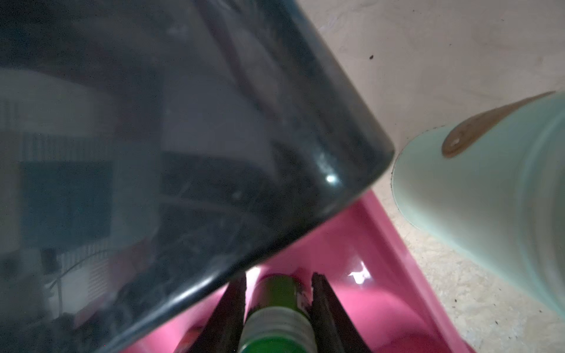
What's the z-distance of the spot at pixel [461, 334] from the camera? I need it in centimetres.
20.9 centimetres
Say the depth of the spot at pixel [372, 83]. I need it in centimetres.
21.5 centimetres
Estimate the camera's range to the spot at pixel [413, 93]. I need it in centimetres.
20.8 centimetres
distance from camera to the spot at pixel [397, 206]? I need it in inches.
8.5 inches
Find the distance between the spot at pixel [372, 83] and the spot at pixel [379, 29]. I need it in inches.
2.1 inches
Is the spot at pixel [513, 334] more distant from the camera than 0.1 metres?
yes
